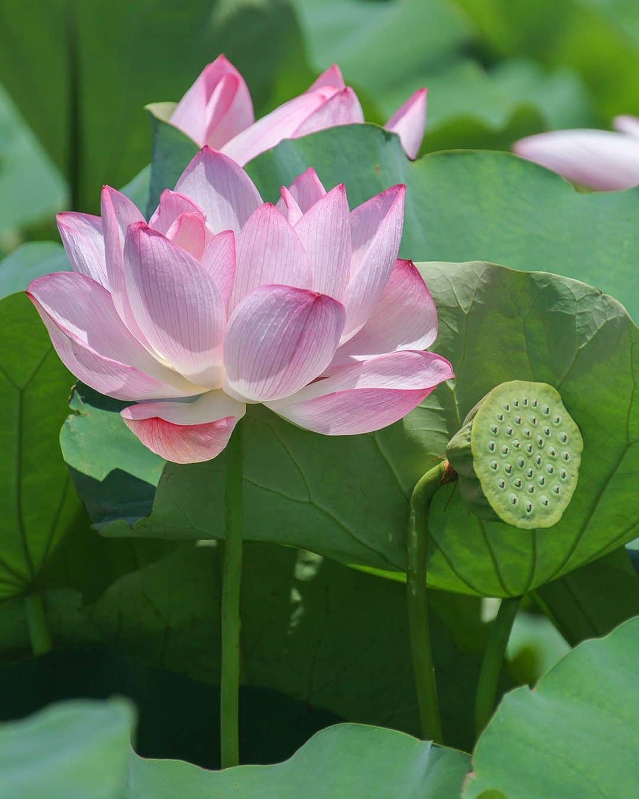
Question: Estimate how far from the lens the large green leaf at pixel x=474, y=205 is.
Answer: About 101.8 centimetres from the camera.

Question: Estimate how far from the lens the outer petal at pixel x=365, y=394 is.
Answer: About 76.7 centimetres from the camera.

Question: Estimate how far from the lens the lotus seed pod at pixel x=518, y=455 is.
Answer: About 81.0 centimetres from the camera.

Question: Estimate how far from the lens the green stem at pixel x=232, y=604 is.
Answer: About 80.7 centimetres from the camera.

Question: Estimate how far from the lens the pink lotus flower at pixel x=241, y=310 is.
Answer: About 74.7 centimetres from the camera.

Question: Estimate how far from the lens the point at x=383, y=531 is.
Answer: About 87.1 centimetres from the camera.

